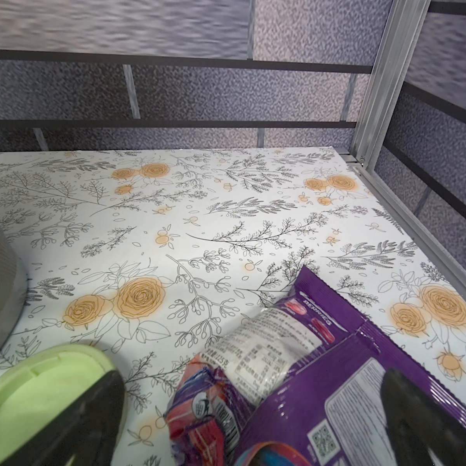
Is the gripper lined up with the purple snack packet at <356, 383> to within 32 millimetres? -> nope
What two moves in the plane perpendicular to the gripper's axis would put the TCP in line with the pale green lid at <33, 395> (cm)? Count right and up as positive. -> -12.7, -5.9
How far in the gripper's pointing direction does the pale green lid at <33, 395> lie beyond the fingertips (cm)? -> 3.4
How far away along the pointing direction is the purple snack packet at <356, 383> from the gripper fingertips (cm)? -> 3.1
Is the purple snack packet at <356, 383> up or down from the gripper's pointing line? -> down
